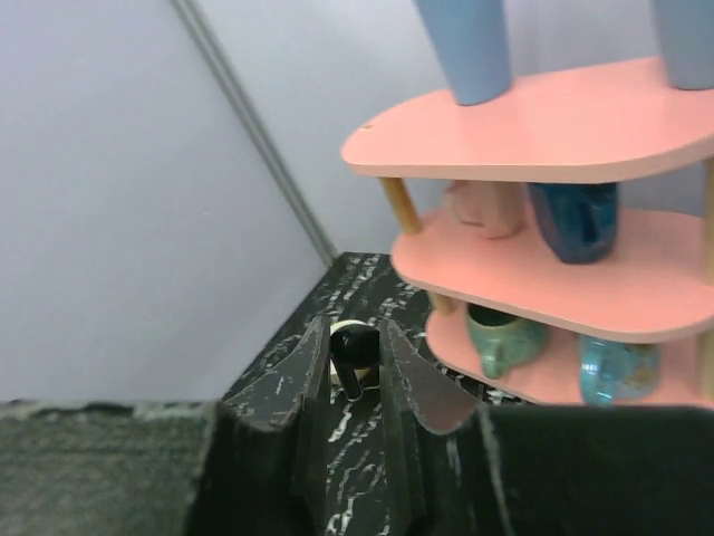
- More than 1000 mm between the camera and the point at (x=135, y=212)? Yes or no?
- no
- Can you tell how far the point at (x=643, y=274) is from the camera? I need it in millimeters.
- Around 413 mm.
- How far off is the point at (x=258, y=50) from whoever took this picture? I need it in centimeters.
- The camera is 76.1 cm from the point at (x=258, y=50).
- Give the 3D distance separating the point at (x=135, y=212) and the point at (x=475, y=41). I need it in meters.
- About 0.599 m.
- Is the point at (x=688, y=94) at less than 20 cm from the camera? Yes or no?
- no
